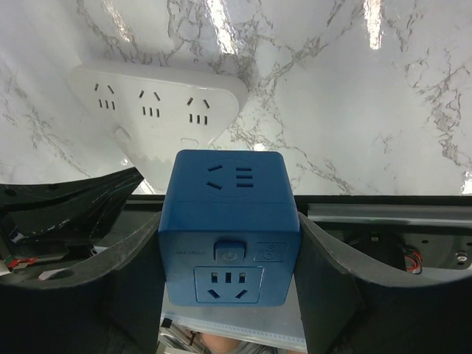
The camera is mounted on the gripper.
Prompt: Setting something down next to the white power strip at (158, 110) but not between the blue plug cube at (230, 236) and the white power strip, which side of the white power strip should it go, left or right?
Response: left

Prompt: Interpolating halfway from the blue plug cube at (230, 236) toward the white power strip, is the new point to the right or left of where you started?
Response: left

Prompt: If you convert top-origin pixel y to y-up coordinates using y' = height - y, which has the larger y', the blue plug cube at (230, 236) or the white power strip?
Response: the white power strip

